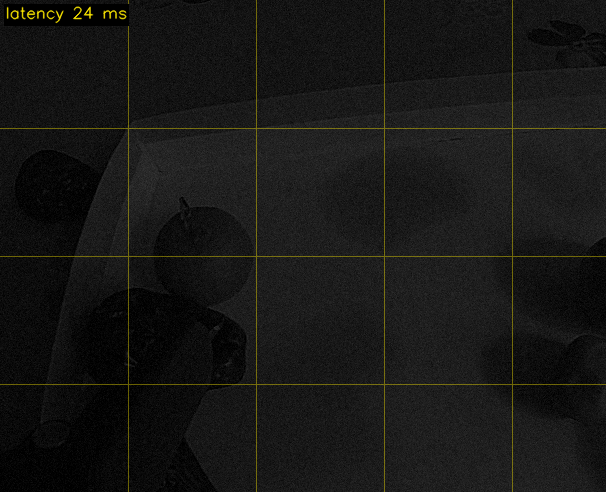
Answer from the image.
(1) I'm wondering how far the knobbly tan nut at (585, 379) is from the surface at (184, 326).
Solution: Best guess: 0.107 m.
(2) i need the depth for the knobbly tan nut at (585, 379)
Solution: 0.133 m or so.
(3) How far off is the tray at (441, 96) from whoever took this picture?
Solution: About 0.204 m.
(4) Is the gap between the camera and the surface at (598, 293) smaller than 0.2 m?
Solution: yes
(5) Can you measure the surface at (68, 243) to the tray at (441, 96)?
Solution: My estimate is 0.181 m.
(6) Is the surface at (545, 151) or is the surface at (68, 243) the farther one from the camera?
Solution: The surface at (68, 243) is further.
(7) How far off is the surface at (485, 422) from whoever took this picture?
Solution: The camera is 0.154 m from the surface at (485, 422).
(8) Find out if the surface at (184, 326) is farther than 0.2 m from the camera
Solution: no
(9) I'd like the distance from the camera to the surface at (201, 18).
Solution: Its depth is about 0.320 m.
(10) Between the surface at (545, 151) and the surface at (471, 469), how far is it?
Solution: Around 0.133 m, point to point.
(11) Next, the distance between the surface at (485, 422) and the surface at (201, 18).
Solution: About 0.287 m apart.
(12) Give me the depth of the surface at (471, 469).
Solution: About 0.147 m.
